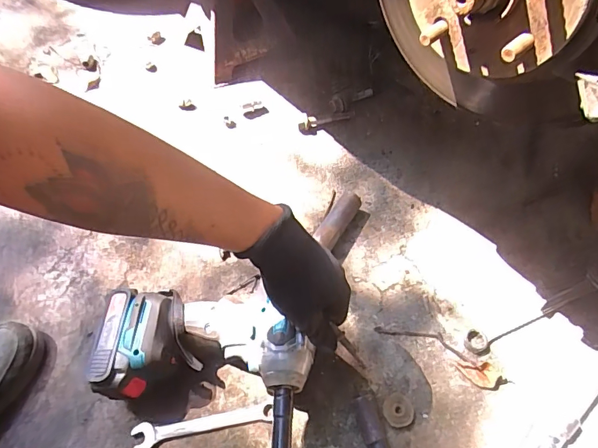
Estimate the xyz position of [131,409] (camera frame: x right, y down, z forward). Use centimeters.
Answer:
(-19.2, 21.3, 49.2)

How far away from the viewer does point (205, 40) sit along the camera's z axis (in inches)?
32.60

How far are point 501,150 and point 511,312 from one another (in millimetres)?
267

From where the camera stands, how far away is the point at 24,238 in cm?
60.7

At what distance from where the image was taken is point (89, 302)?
566 millimetres

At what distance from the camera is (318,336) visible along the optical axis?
15.79 inches

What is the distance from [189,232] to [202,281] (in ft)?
0.961

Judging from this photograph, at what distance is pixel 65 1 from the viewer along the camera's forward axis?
0.927 metres

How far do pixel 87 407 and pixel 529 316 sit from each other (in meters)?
0.549

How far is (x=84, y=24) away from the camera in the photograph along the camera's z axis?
87.1 cm

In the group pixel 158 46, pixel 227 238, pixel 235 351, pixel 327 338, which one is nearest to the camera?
pixel 227 238

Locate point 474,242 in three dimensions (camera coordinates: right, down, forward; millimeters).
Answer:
(250, 26, 613)

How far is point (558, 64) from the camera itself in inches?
12.24

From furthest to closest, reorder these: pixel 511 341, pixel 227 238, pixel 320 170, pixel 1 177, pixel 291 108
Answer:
pixel 291 108 > pixel 320 170 > pixel 511 341 > pixel 227 238 > pixel 1 177

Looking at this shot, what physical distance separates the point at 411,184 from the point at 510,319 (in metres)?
0.238

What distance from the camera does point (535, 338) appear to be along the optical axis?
53.4 cm

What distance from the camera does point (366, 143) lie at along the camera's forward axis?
0.714 metres

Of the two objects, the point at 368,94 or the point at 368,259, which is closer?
the point at 368,259

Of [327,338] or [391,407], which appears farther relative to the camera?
[391,407]

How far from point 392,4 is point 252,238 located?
0.872ft

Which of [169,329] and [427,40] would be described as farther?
[169,329]

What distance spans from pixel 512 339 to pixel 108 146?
0.506 metres

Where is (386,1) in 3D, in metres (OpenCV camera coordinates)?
(0.084, -0.213, 0.412)
